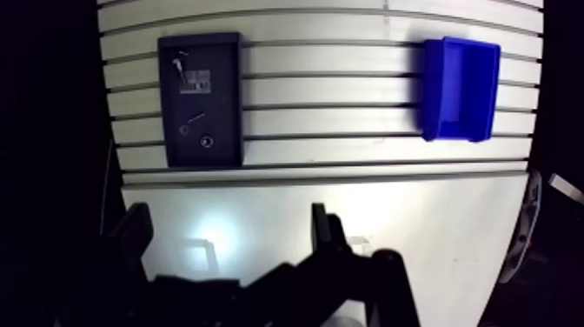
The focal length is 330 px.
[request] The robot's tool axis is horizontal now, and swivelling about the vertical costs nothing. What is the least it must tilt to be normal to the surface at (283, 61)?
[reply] Approx. 90 degrees
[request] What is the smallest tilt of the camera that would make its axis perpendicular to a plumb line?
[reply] Approx. 71 degrees
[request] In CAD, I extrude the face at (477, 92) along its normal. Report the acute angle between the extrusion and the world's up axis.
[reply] Approx. 85 degrees
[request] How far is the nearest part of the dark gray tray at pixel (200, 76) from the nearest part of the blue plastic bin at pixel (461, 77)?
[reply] Approx. 11.1 inches
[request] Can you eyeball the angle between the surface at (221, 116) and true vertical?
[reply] Approx. 89 degrees
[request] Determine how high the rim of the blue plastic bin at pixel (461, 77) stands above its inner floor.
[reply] Approx. 2.9 inches
